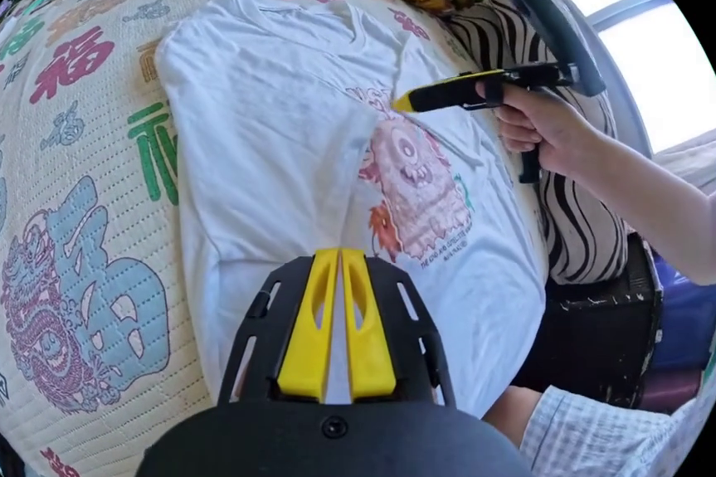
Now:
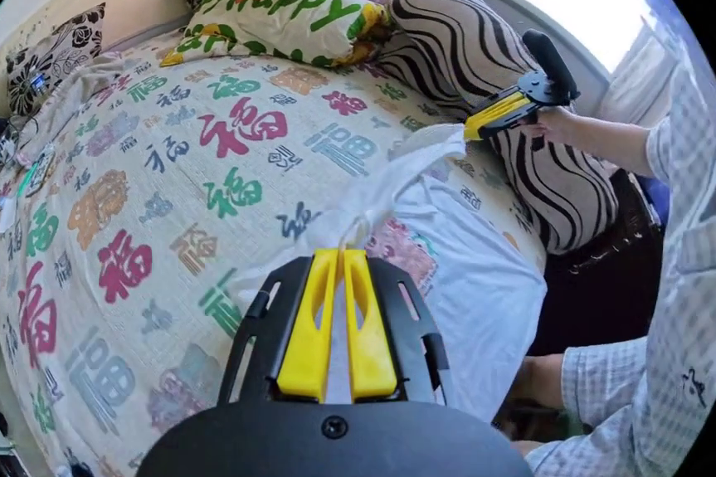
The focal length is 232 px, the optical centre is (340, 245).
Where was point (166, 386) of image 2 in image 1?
[28, 239]
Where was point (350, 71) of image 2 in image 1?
[420, 12]
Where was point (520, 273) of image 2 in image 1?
[532, 279]
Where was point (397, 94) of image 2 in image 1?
[459, 52]
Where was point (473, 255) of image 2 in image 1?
[502, 233]
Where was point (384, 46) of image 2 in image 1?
[461, 10]
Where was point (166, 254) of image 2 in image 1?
[127, 53]
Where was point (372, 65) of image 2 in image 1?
[442, 20]
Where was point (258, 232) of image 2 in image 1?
[265, 61]
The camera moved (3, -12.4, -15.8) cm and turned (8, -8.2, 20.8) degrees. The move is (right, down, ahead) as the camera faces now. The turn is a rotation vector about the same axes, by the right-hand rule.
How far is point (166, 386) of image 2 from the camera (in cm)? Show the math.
Same point in image 1: (28, 239)
Lens distortion: too large to triangulate
Estimated depth: about 27.7 cm
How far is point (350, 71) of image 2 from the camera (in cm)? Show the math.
Same point in image 1: (420, 12)
Lens distortion: too large to triangulate
Estimated depth: about 82.6 cm
